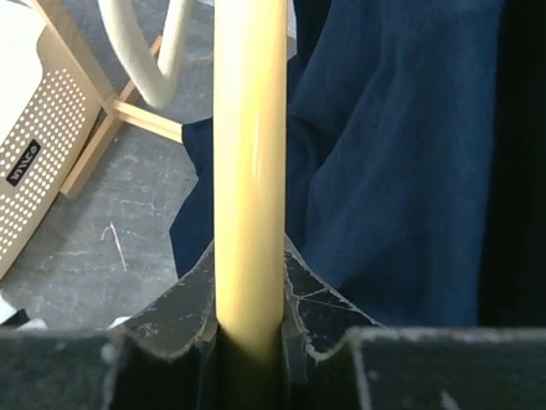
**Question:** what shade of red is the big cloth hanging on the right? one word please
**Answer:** navy

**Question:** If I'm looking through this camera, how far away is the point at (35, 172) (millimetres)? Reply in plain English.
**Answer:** I'd say 572 mm.

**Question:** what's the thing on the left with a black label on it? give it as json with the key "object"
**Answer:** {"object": "plastic item with rows of small holes"}

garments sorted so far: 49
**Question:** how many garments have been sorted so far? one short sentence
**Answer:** 49 garments have been sorted so far.

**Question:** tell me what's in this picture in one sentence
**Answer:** a gripper's fingers are around a shiny yellow rod, with dark blue cloth behind it and a beige plastic thing full of small holes over a grey floor.

